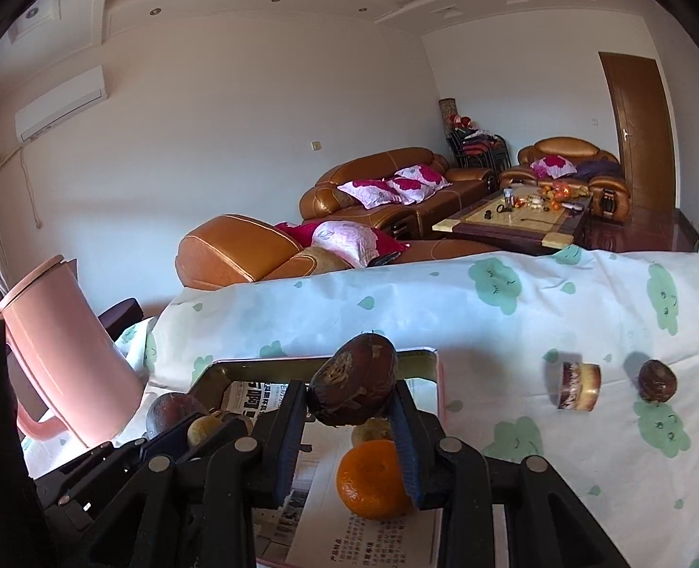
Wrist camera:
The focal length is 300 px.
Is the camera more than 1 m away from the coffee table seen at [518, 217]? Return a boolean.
true
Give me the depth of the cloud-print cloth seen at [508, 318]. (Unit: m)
0.20 m
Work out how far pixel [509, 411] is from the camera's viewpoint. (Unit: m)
0.17 m
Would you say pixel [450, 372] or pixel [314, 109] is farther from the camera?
pixel [314, 109]
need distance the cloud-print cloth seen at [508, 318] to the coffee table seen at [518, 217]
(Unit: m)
1.54 m
